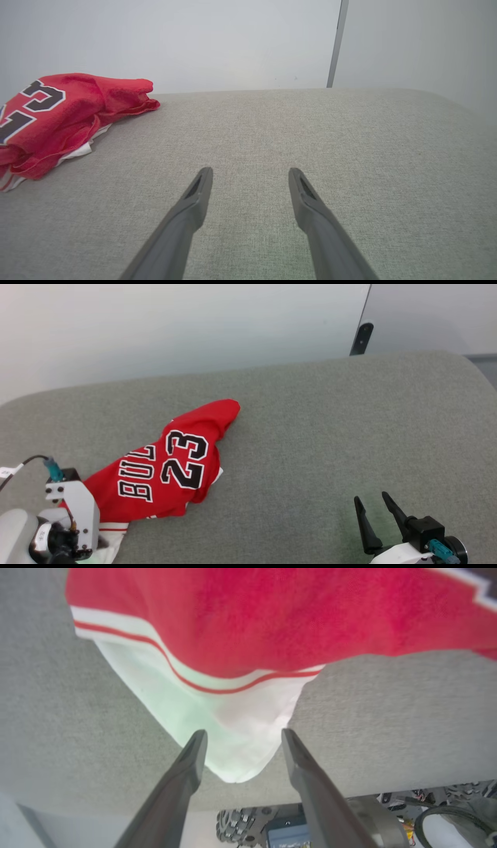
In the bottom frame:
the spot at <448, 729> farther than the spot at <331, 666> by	0.023 m
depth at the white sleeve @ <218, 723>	0.140 m
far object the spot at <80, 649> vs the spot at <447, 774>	the spot at <447, 774>
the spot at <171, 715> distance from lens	0.139 m
